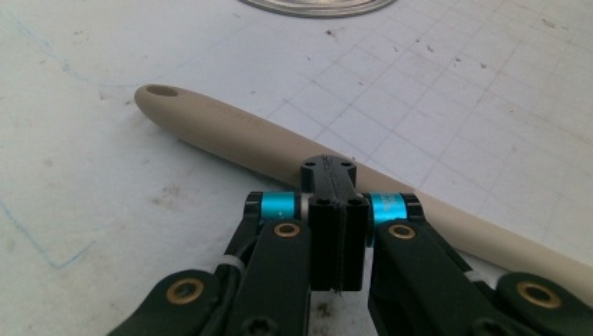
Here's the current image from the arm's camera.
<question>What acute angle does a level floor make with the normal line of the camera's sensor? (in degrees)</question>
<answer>58</answer>
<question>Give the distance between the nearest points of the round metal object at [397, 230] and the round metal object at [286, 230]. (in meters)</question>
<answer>0.022</answer>
